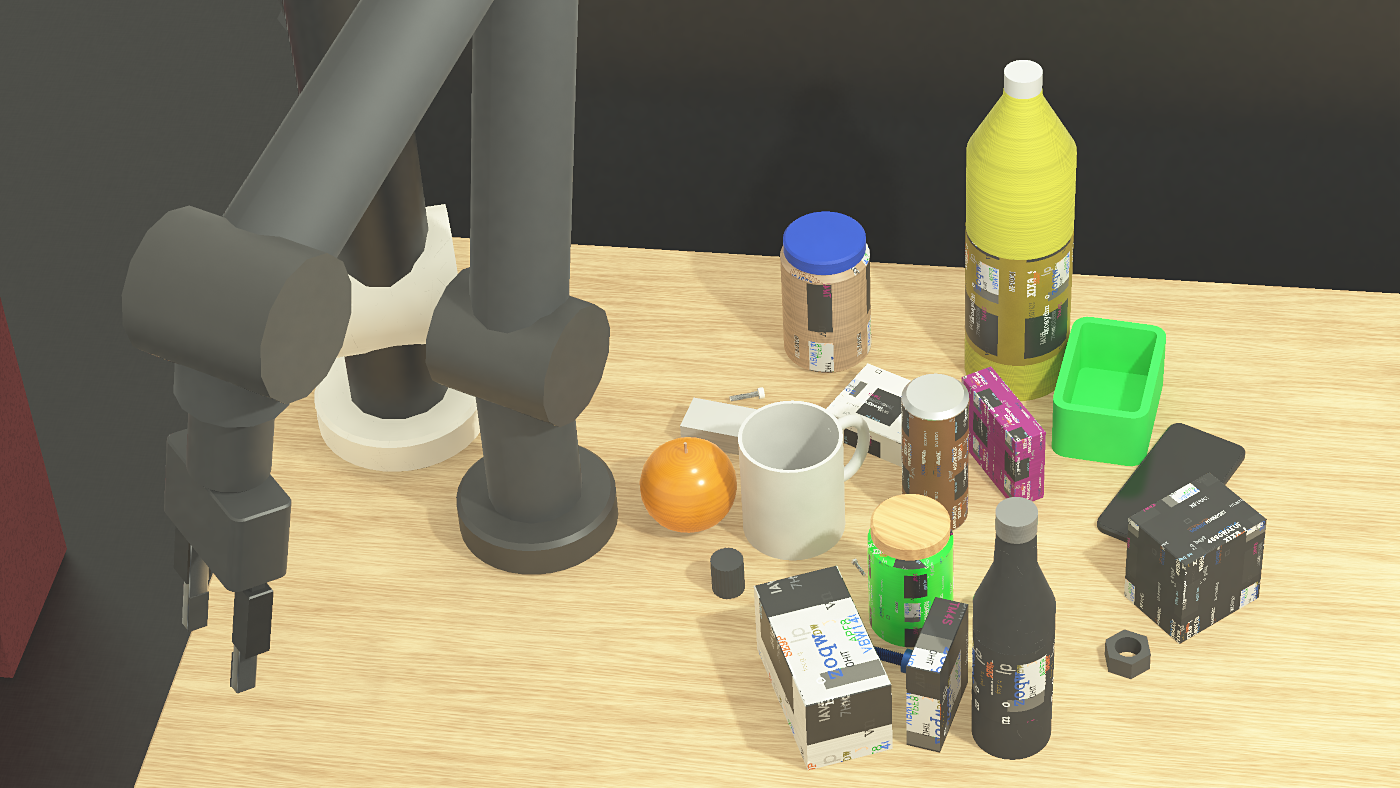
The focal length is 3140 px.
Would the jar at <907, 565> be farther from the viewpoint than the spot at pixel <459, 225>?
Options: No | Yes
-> No
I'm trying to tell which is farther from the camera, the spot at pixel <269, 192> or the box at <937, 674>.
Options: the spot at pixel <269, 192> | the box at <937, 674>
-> the box at <937, 674>
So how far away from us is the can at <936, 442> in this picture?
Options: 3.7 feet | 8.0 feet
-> 8.0 feet
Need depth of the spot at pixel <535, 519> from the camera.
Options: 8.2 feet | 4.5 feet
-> 8.2 feet
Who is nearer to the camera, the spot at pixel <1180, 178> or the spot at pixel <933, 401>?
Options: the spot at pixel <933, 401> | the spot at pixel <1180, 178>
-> the spot at pixel <933, 401>
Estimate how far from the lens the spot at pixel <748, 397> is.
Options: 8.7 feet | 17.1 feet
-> 8.7 feet
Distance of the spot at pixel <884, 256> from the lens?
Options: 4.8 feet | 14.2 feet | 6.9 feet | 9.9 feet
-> 9.9 feet
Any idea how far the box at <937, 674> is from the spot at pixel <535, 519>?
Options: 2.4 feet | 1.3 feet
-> 1.3 feet
